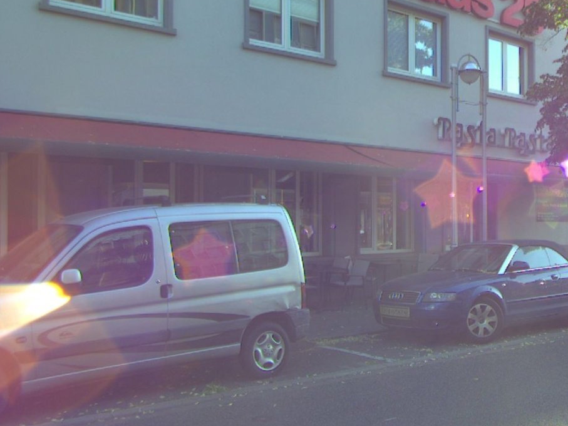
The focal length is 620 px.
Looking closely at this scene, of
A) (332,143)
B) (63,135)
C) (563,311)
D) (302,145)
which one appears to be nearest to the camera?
(63,135)

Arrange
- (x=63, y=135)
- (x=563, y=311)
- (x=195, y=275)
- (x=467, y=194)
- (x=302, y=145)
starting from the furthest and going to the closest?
1. (x=467, y=194)
2. (x=302, y=145)
3. (x=563, y=311)
4. (x=63, y=135)
5. (x=195, y=275)

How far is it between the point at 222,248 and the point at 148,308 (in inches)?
36.8

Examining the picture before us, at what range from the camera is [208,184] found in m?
11.1

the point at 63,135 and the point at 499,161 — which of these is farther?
the point at 499,161

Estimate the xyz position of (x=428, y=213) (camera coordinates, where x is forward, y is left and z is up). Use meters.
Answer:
(13.94, -3.34, -0.02)

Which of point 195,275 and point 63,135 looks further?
point 63,135

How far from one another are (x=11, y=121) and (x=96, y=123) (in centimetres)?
121

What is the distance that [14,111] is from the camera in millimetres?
9348

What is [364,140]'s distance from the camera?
1287cm

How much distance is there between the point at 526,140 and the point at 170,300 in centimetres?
1269

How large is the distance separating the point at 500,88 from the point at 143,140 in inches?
410

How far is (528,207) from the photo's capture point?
1595 centimetres

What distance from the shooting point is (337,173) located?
41.0ft

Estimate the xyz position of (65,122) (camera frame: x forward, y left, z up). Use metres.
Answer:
(9.31, 3.10, 1.24)

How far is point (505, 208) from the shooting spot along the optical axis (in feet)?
50.7

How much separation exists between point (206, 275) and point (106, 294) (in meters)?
0.95

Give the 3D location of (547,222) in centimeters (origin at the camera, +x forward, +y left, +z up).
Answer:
(1639, -732, -25)

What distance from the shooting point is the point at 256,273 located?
6.42 metres

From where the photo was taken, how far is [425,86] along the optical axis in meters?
13.9

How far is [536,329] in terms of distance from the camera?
340 inches

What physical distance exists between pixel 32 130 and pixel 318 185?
5778mm

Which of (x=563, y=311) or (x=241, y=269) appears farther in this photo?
(x=563, y=311)
